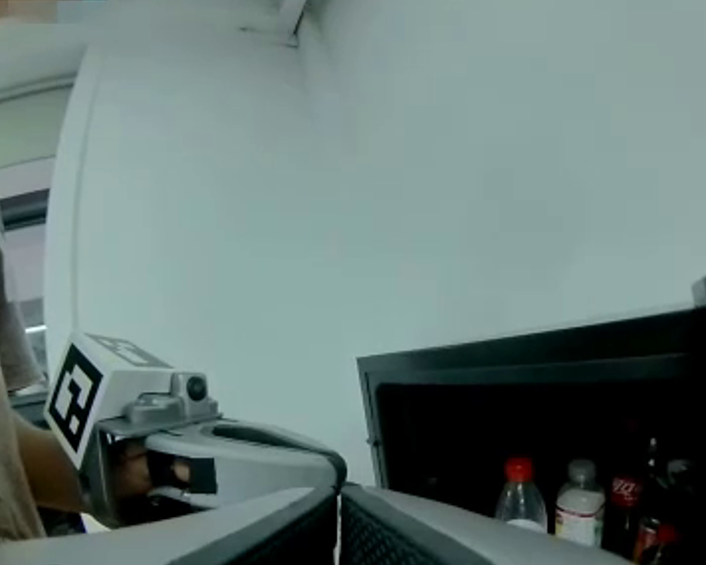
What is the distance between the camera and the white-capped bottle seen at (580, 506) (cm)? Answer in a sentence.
Measured from the camera, the white-capped bottle seen at (580, 506) is 27.4 centimeters away.
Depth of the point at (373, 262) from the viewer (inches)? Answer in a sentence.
From the viewpoint of this photo, the point at (373, 262) is 36.8 inches away.
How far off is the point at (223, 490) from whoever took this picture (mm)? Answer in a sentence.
In this image, the depth of the point at (223, 490) is roughly 112 millimeters.
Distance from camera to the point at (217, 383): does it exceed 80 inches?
no
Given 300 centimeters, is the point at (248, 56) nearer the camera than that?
yes
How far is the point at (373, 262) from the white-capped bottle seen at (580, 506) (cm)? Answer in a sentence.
Taking depth into account, the point at (373, 262) and the white-capped bottle seen at (580, 506) are 78.4 centimeters apart.
